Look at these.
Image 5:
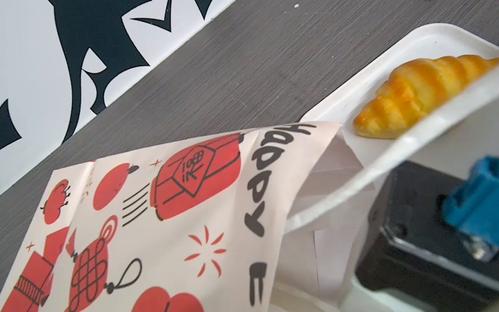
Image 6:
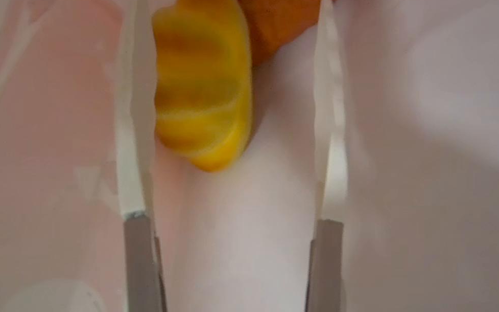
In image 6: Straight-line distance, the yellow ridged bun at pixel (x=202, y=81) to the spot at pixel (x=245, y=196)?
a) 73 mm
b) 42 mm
a)
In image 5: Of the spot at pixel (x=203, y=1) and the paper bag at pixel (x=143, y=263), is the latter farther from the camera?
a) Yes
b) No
b)
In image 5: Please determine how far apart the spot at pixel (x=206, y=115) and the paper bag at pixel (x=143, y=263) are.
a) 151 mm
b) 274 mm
b)
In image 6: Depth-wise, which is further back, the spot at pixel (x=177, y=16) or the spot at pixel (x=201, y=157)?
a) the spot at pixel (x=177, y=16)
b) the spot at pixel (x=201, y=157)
b)
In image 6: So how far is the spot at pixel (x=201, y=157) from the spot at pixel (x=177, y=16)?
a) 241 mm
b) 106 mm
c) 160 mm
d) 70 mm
d)
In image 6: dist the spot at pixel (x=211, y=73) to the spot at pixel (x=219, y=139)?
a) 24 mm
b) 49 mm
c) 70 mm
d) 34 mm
d)
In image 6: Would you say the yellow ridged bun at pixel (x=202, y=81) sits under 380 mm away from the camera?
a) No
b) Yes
b)
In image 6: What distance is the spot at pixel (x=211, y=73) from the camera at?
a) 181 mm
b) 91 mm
a)
